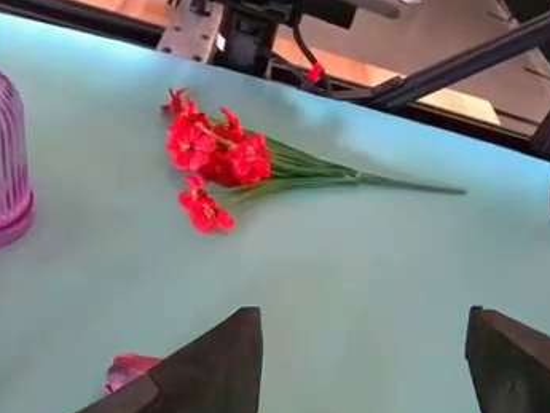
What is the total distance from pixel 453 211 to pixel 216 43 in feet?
0.995

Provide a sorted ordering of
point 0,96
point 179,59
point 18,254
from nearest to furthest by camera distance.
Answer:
point 0,96
point 18,254
point 179,59

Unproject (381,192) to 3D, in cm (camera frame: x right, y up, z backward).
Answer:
(10.3, 1.3, -48.8)

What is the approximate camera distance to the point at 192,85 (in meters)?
0.523

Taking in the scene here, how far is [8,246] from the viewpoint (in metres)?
0.338

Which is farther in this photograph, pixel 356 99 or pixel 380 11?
pixel 380 11

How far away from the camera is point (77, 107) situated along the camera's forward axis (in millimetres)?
462

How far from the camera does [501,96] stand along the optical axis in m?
3.096

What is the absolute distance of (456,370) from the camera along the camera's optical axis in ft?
1.147

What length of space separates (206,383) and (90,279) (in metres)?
0.284

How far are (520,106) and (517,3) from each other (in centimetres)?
138.0

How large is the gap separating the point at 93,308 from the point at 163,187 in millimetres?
125

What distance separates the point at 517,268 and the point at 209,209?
284 millimetres

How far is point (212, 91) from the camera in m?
0.524

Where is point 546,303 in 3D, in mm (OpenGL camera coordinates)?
(238, -85, -429)

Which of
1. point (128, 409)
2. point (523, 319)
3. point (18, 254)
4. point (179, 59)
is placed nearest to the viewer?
point (128, 409)

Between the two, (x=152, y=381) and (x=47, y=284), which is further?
(x=47, y=284)

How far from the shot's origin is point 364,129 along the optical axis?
536 mm

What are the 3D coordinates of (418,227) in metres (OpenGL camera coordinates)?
(0.131, -0.019, -0.462)

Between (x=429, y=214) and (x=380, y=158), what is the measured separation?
0.081 metres

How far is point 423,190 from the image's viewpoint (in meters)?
0.509

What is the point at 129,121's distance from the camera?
0.466 m
